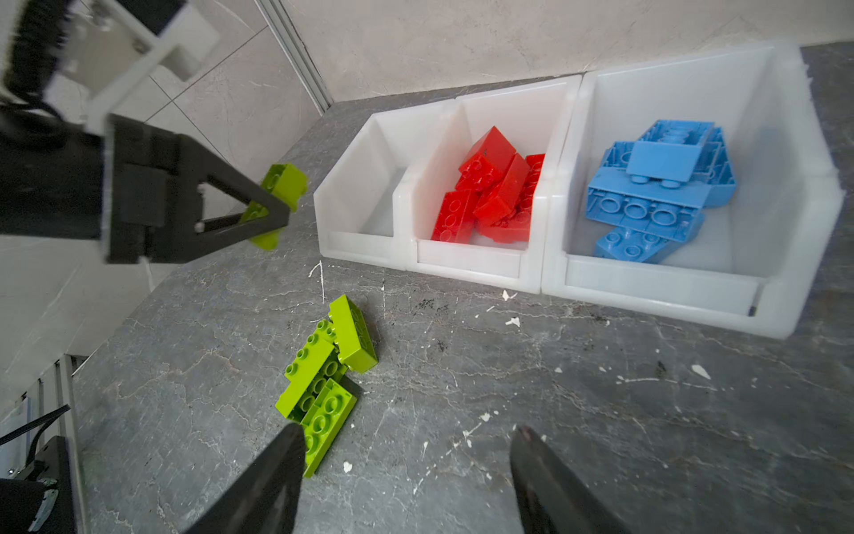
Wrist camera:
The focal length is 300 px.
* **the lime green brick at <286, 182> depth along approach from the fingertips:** 17 cm
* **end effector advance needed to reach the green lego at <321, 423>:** 11 cm
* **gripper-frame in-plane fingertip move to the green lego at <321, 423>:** 7 cm to the left and 14 cm down
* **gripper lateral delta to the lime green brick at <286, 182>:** 9 cm to the left
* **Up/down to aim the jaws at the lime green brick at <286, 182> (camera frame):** Up
